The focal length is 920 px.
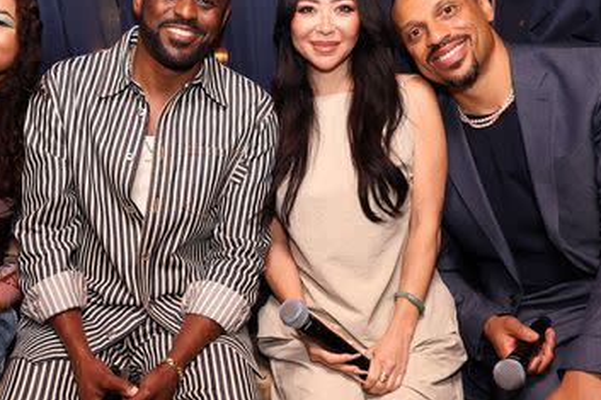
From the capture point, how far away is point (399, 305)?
1.92m

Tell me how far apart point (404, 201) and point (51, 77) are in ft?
2.64

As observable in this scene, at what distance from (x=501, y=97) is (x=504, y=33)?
299mm

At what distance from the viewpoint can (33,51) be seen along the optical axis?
204 centimetres

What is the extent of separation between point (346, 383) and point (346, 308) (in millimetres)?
186

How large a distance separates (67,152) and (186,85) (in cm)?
29

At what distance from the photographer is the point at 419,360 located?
1889 millimetres

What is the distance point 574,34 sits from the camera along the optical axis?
2243 millimetres

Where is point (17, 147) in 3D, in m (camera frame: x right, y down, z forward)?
(-0.62, -0.12, 1.99)

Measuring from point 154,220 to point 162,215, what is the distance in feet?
0.07

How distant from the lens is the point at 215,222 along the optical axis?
6.54 feet

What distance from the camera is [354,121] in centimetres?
199

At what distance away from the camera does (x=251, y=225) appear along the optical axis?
1.94 m

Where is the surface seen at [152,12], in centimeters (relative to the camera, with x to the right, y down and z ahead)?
(-31, -39, 190)

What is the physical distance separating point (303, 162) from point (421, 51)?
352 millimetres

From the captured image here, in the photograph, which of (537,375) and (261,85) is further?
(261,85)

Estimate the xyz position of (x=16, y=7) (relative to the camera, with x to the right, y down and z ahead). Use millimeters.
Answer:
(-626, -423, 2014)

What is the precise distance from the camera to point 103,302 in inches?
76.9

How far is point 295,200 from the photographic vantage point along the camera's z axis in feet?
6.51
